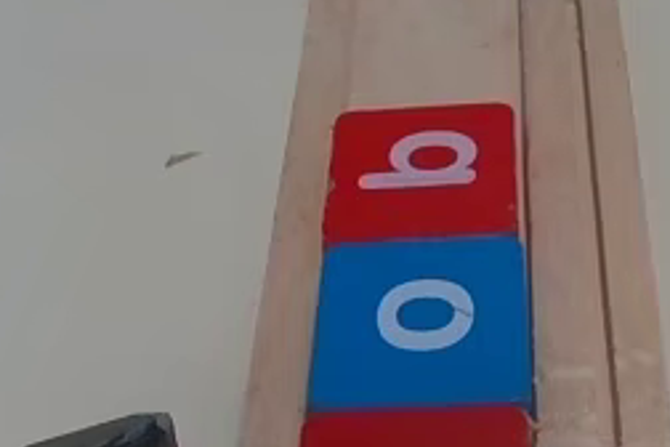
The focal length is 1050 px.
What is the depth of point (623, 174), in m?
0.158
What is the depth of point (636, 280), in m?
0.145
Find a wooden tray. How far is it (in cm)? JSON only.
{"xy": [490, 1], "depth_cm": 18.6}
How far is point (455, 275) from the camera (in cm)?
14.2
